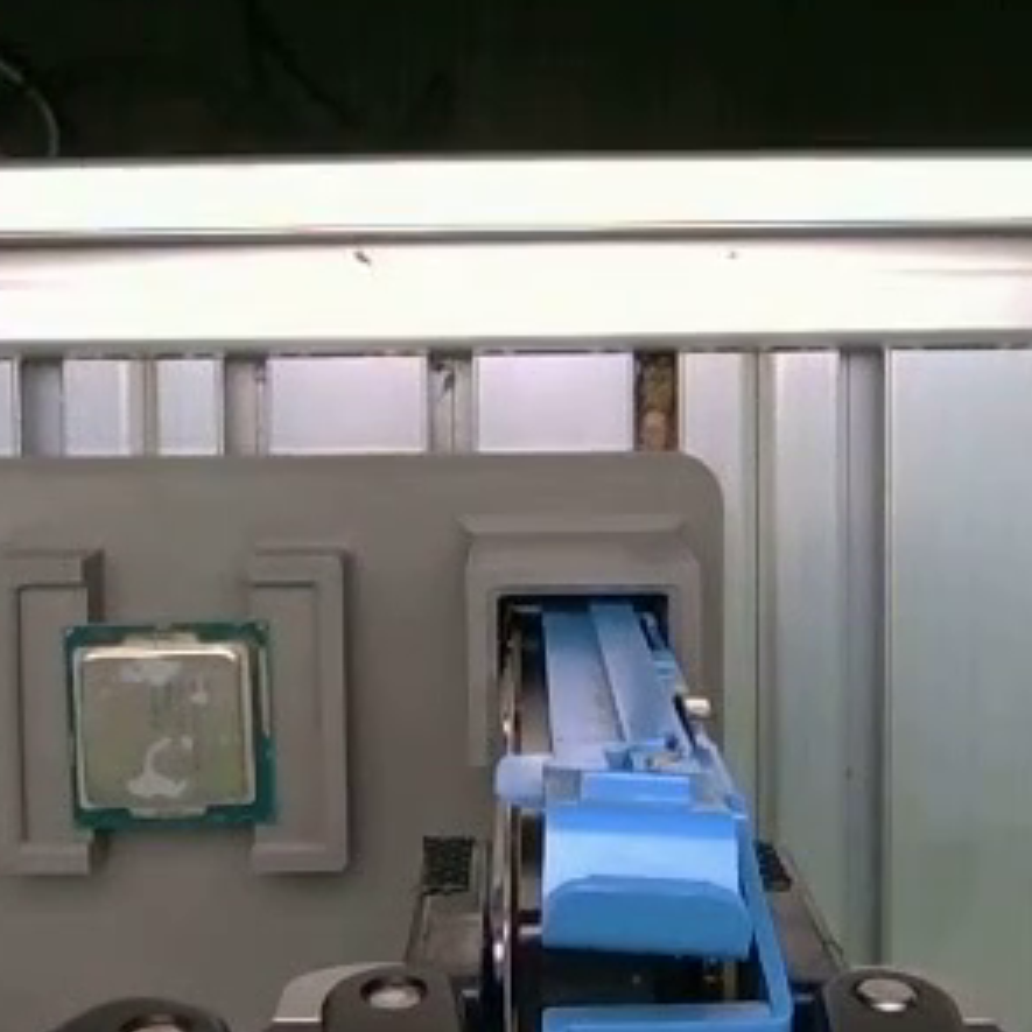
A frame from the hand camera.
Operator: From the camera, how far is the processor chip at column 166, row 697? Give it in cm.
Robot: 24.9
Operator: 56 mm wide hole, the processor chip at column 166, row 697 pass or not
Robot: yes
